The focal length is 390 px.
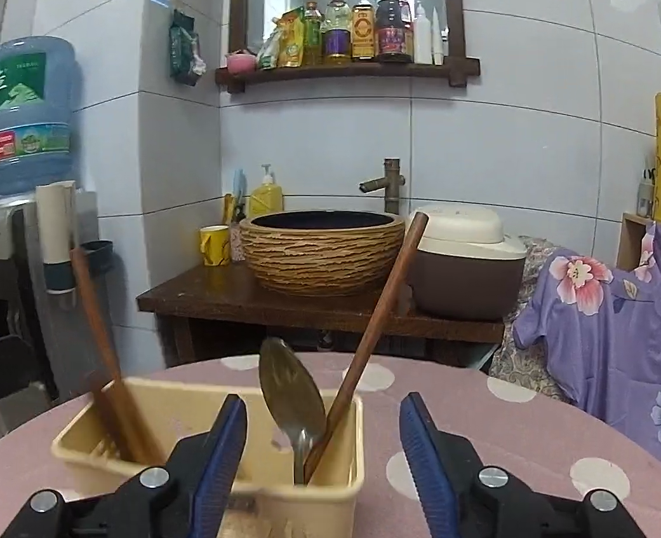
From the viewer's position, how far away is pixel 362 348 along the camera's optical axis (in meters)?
0.189

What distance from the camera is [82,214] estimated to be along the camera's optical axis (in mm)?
832

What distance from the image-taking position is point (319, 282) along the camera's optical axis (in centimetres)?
78.0

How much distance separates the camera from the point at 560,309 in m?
0.619

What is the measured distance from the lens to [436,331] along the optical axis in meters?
0.692

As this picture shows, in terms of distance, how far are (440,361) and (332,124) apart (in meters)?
0.739

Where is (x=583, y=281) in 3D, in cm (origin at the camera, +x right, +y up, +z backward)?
(47.0, -1.3, -61.7)

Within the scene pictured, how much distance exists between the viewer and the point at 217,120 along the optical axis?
1150 mm

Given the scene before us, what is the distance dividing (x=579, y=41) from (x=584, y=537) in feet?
4.310

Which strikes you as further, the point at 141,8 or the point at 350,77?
the point at 350,77

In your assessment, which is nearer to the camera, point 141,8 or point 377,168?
point 141,8

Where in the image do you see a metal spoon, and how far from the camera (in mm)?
(289, 395), 184 mm

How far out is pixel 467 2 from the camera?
91.4cm

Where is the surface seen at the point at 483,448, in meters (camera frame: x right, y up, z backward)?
(0.158, -0.180, -0.346)

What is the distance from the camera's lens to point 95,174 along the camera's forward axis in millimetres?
850

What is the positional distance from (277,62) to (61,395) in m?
1.057

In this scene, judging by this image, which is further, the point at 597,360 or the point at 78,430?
the point at 597,360

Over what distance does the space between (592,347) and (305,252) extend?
0.575 meters
